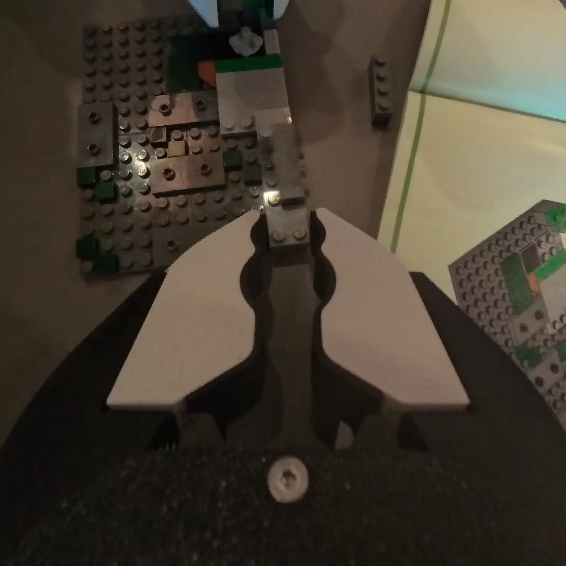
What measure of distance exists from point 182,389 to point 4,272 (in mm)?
132

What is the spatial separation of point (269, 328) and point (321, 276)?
0.05 meters

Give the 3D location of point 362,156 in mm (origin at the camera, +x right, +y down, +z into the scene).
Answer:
(37, -60, 152)

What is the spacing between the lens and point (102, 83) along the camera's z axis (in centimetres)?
15.6

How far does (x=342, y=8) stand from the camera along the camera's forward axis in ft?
0.53

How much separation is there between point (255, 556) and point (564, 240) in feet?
0.54

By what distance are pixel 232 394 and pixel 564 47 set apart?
0.20 meters

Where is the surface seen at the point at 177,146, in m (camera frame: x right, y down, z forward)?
(-0.048, -0.063, 0.150)

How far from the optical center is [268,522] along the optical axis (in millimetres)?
50

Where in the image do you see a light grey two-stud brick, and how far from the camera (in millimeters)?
(288,233), 134 millimeters

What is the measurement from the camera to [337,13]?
0.530 feet

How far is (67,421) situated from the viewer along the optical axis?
0.07 meters

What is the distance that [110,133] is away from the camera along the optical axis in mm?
151

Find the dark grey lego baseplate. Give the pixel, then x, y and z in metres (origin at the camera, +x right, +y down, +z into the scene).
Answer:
[125, 226], at (-0.067, -0.026, 0.146)

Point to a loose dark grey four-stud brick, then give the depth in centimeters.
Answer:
(379, 92), 14.5 centimeters

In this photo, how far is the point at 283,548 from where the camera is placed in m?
0.05

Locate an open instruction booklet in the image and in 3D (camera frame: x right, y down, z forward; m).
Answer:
(544, 137), at (0.119, -0.068, 0.148)

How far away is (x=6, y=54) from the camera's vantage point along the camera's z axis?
0.535 ft
